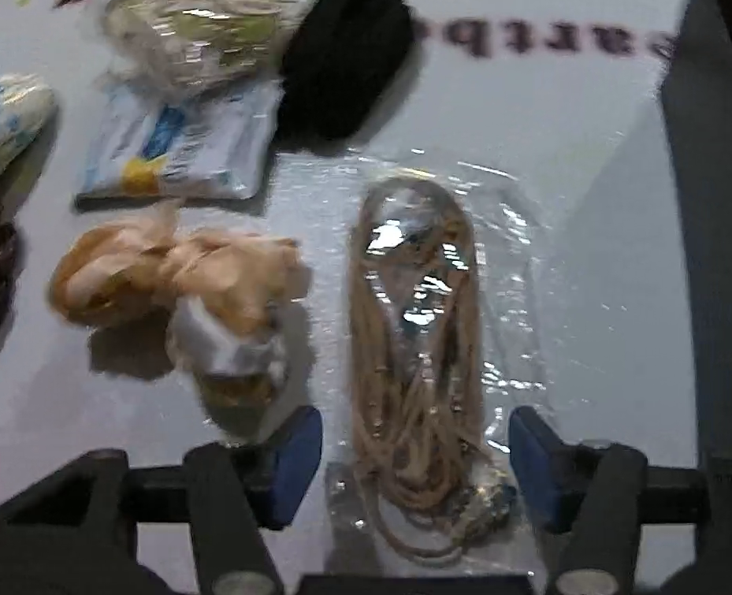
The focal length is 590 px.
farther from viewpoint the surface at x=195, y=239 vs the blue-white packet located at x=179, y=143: The blue-white packet located at x=179, y=143.
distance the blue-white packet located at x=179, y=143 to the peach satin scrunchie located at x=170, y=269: 7.5 cm.
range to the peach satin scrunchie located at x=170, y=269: 18.3 cm.
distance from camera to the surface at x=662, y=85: 21.2 cm.
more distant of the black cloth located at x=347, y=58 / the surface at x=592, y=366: The black cloth located at x=347, y=58.
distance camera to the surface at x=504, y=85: 22.9 cm.
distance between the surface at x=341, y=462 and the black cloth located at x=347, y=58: 14.5 cm.
